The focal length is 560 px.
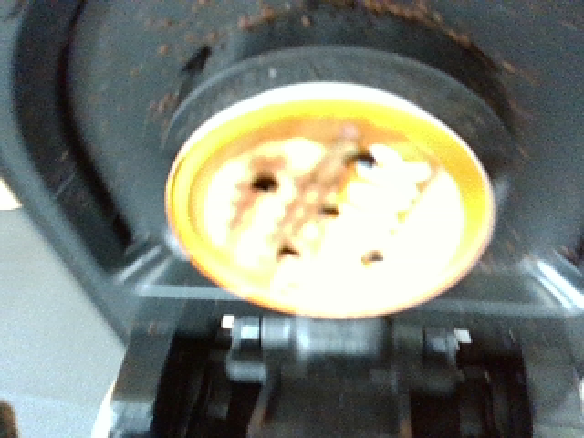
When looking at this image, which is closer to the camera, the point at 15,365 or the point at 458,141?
the point at 458,141

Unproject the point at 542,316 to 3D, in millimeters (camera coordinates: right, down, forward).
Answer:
(50, 21, 117)

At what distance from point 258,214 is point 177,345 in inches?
2.60

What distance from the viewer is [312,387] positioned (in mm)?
123

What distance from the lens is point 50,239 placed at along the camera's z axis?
0.11 m

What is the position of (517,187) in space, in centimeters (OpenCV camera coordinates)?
(3.8, -0.6, 10.0)

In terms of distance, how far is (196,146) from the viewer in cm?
8.0

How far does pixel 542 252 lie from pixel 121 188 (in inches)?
3.36

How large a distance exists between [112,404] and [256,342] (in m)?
0.04

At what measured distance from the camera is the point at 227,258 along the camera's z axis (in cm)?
9.9

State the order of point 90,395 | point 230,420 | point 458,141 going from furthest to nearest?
1. point 90,395
2. point 230,420
3. point 458,141

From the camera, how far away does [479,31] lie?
7.5 centimetres

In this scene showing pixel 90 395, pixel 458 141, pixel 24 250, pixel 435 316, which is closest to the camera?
pixel 458 141

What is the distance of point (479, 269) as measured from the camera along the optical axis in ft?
0.39

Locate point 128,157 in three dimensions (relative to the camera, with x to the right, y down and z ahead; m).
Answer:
(-0.032, -0.011, 0.104)

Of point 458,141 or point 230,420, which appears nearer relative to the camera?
point 458,141

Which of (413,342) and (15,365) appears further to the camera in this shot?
(15,365)

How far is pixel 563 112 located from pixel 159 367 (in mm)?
104

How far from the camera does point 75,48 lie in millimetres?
84

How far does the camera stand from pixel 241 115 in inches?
2.98

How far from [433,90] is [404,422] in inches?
2.79

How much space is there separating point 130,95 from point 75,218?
0.03 metres

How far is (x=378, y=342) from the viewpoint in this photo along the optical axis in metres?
0.13
